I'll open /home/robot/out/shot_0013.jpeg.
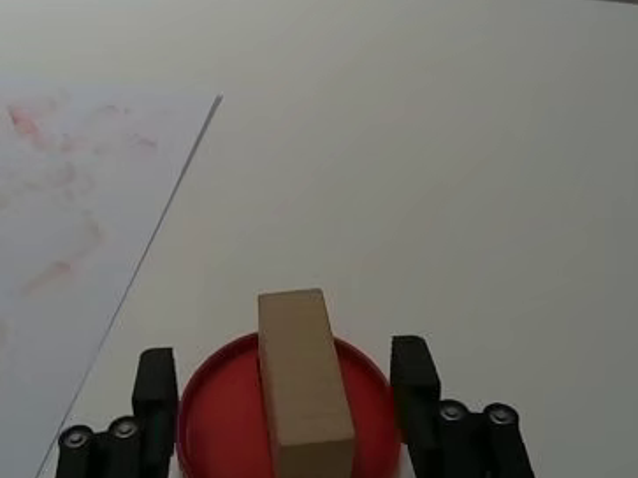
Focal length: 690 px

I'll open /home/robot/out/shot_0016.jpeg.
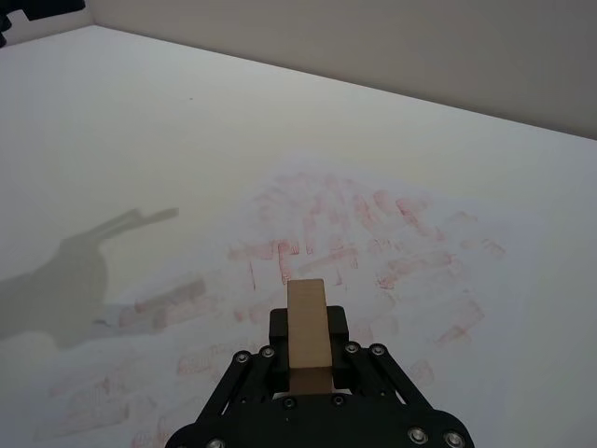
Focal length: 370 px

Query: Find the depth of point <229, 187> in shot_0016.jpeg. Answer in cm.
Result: 30.4 centimetres
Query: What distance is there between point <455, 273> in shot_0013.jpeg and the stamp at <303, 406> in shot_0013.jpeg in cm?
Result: 11.0 centimetres
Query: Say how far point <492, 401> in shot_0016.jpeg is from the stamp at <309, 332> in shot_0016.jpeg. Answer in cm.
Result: 9.8 centimetres
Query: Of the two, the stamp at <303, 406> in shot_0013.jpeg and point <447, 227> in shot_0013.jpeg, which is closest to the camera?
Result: The stamp at <303, 406> in shot_0013.jpeg
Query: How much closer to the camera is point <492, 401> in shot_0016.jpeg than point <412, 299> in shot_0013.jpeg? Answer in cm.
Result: 7.4 centimetres
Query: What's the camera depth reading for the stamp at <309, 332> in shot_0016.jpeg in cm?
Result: 15.7 centimetres
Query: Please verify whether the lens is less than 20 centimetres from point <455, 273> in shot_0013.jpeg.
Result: No
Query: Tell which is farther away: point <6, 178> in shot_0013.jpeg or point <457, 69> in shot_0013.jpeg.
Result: Point <457, 69> in shot_0013.jpeg
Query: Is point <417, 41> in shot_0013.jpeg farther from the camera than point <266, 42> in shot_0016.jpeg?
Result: No
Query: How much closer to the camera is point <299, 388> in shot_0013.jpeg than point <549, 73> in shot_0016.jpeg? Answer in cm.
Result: 16.1 centimetres
